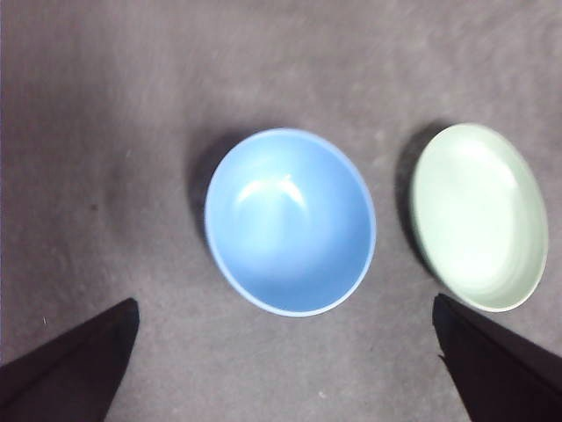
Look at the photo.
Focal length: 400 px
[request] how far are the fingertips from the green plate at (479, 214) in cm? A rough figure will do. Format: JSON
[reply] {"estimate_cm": 39}
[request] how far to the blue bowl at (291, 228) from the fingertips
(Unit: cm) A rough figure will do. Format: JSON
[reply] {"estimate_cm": 22}
